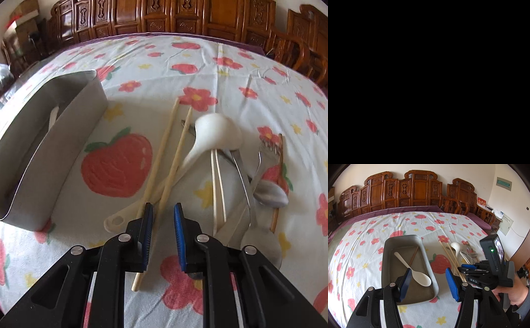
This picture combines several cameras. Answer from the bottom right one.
What depth does the camera see the white spoon @ (416, 273) at, in meters? Number only.
0.202
depth from camera for the brown chopstick @ (414, 255)
Answer in meters. Number only.
0.263
For the steel tray @ (426, 260) and the flowered cloth @ (365, 252), which is farther from the camera?
flowered cloth
what's the real distance the point at (478, 283) to the flowered cloth @ (365, 252)
Answer in meters. Number only.
0.387
Pick the nearer of the point at (478, 283) and the point at (388, 213).
point at (478, 283)
